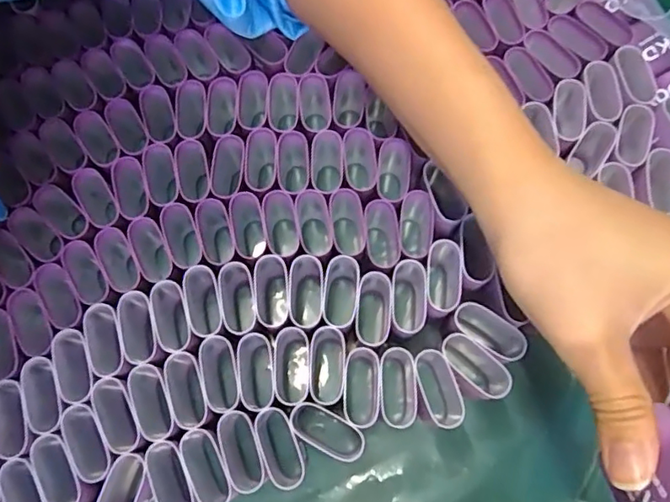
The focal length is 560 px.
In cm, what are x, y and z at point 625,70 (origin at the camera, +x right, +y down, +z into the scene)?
(15.1, -9.4, 29.3)

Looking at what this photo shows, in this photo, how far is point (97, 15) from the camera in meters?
0.31

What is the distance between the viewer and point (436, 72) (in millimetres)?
220

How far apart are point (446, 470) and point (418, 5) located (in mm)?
215

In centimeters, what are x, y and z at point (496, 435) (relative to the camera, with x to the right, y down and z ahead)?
(8.1, 9.2, 28.0)

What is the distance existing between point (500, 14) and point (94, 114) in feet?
0.74

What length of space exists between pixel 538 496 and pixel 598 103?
198 millimetres

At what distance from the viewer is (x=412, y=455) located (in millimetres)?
280

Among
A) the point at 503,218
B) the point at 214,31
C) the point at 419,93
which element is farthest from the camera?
the point at 214,31

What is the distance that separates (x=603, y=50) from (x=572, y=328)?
0.18m

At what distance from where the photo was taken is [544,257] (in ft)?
0.62

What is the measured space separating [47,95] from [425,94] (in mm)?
215

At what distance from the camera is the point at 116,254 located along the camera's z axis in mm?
293

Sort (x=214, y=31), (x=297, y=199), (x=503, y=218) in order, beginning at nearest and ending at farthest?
1. (x=503, y=218)
2. (x=297, y=199)
3. (x=214, y=31)

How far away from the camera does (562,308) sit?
0.612 ft

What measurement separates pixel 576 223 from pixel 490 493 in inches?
5.82

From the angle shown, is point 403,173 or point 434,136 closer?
point 434,136

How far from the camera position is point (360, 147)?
0.32m

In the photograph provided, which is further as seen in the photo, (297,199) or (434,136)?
(297,199)

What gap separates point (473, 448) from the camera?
278 mm

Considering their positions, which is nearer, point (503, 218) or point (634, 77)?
point (503, 218)

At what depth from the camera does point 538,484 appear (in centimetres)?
27.4

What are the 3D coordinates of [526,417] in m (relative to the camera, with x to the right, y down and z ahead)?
(0.097, 0.084, 0.284)
